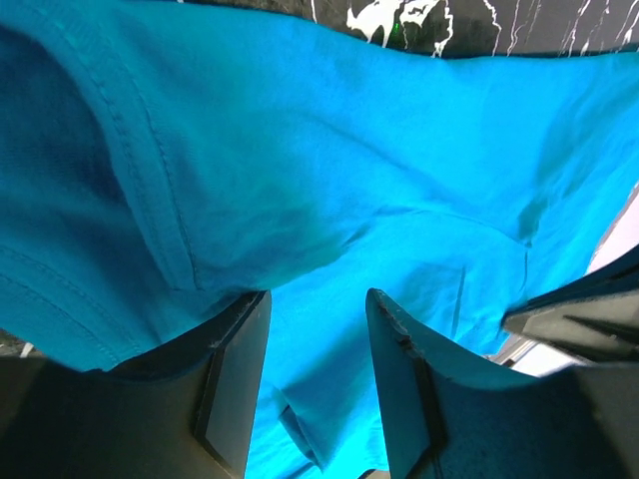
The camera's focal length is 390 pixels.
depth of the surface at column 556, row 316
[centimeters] Estimated at 23.6 centimeters.
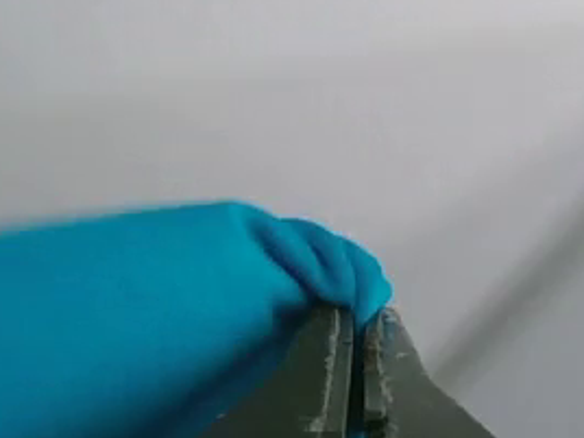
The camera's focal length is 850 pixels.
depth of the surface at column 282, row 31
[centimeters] Estimated at 70.3 centimeters.
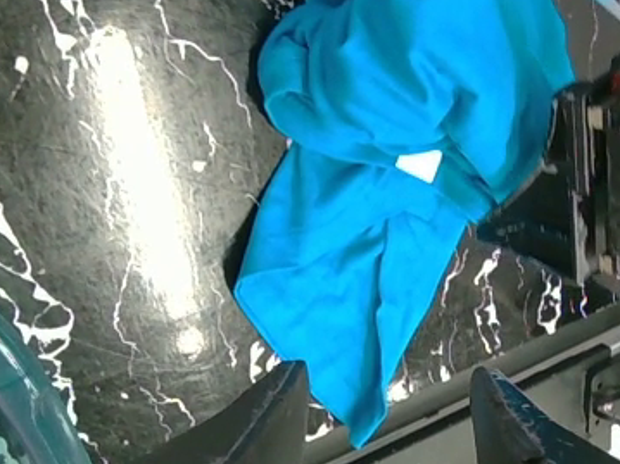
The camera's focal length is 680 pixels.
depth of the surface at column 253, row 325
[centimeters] Estimated at 40.2 centimeters.
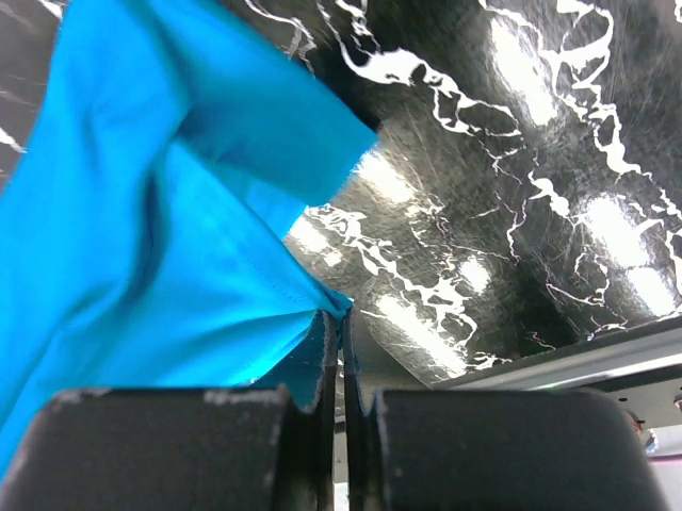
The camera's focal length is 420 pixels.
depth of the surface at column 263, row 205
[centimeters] Estimated at 24.5 centimeters.
